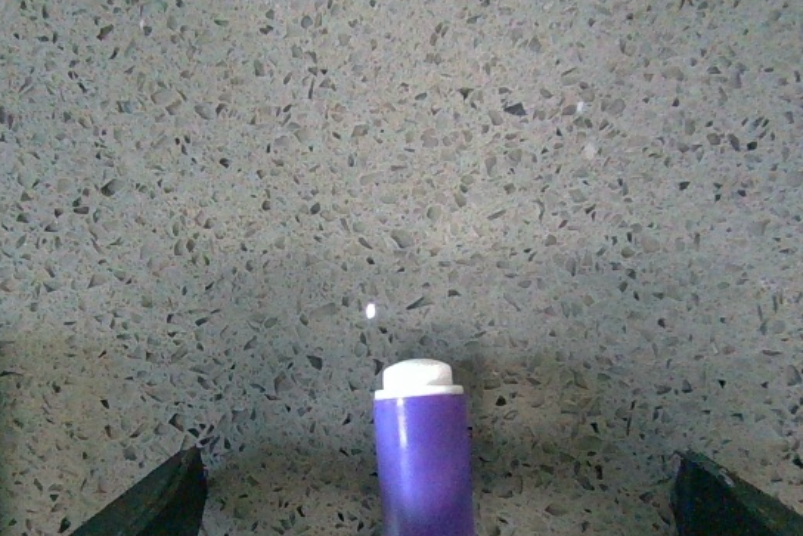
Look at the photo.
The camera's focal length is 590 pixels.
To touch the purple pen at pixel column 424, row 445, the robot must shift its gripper 0.00 meters to the left, 0.01 meters up and 0.00 meters back.
